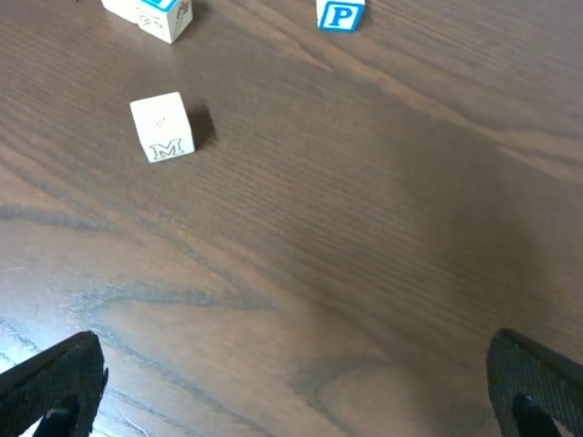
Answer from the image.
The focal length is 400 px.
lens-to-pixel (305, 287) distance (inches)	9.9
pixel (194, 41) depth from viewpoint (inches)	11.4
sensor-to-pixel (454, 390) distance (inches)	9.7
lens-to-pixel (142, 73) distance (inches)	10.9
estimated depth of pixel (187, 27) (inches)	11.5
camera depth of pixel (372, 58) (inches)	12.2
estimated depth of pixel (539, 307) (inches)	10.7
